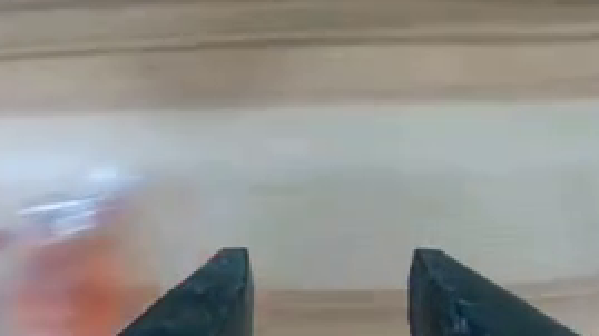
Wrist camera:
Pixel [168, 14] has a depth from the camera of 14.7 centimetres.
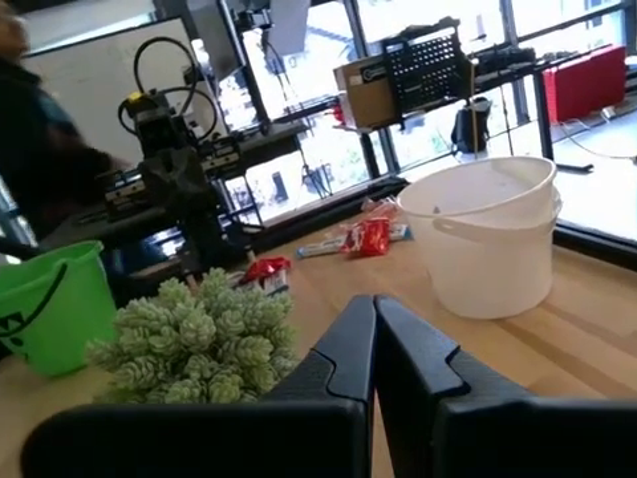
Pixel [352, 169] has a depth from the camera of 378.8 centimetres.
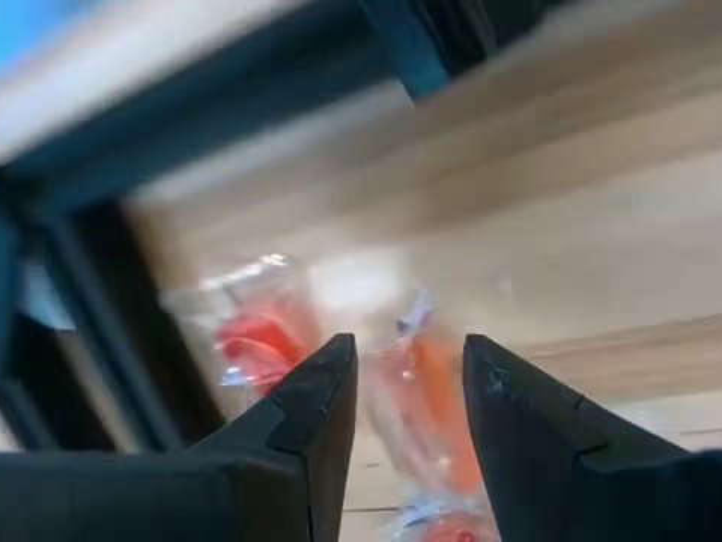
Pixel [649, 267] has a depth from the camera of 11.0 centimetres.
